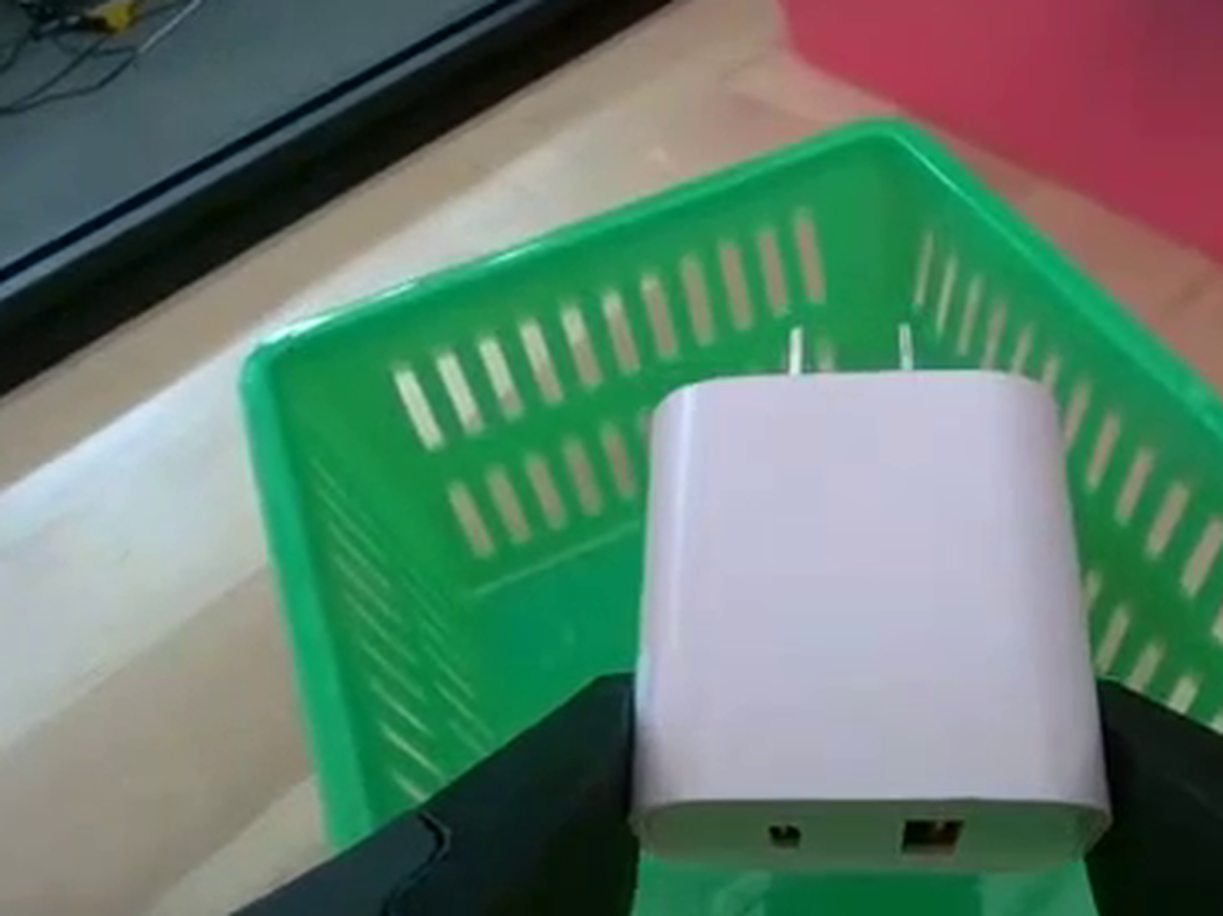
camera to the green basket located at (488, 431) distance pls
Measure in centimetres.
17.8 centimetres
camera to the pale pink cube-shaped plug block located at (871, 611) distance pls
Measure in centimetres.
9.5 centimetres
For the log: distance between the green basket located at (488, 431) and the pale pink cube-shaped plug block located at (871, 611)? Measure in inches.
4.0 inches
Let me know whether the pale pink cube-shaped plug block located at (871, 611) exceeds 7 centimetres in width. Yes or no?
no
